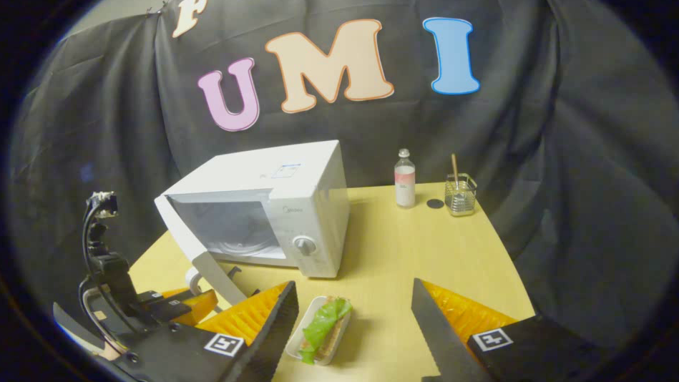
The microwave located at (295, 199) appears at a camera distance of 37.9 centimetres.
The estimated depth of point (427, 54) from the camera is 53.0 centimetres.
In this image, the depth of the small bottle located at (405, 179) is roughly 64.9 centimetres.
